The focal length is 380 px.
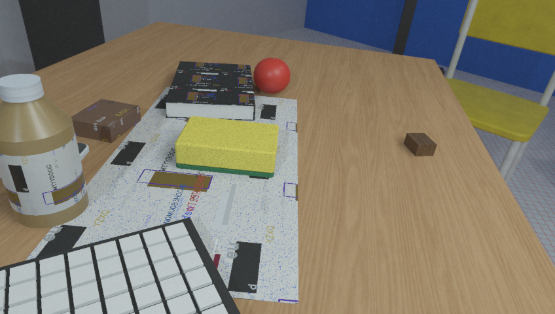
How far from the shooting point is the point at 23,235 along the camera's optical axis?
33.4cm

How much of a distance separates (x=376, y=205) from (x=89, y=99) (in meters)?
0.454

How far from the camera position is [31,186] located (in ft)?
1.047

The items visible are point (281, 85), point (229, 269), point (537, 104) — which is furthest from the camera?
point (537, 104)

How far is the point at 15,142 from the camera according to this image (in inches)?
11.70

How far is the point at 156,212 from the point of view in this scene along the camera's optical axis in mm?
375

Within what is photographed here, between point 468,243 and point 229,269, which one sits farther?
point 468,243

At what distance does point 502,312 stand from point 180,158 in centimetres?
34.3

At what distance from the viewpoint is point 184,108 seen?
1.803 feet

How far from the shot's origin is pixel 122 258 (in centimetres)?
30.3

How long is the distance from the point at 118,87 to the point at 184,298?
1.529 ft

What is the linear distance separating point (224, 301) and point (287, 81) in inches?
17.46

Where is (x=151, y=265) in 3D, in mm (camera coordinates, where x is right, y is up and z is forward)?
(-99, -85, 300)

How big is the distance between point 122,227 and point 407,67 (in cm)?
74.4

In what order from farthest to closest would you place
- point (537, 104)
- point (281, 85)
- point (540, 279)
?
point (537, 104) > point (281, 85) > point (540, 279)

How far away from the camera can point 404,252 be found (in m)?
0.357

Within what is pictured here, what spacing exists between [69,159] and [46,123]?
38 millimetres

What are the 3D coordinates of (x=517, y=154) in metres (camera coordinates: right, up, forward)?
(1.031, 0.013, 1.635)

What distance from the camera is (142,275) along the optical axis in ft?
0.942

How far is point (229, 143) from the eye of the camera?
0.434 m

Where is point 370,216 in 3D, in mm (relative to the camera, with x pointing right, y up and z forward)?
(97, -62, 400)

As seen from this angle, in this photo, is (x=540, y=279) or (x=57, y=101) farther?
(x=57, y=101)

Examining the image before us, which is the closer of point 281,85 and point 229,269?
point 229,269
